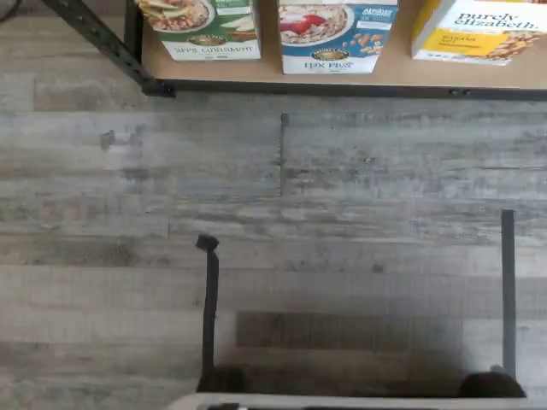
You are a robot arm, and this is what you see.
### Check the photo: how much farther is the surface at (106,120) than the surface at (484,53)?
~15.6 cm.

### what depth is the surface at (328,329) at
~81.3 cm.

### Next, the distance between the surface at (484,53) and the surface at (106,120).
~57.2 cm.

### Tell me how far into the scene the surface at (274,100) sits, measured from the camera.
~82.2 cm.

